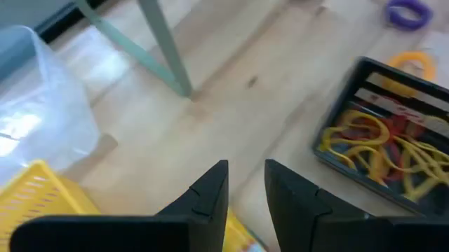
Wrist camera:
* **the yellow basket @ (41, 194) L/R:** left
* **the yellow basket @ (41, 194) camera distance:** 0.23m
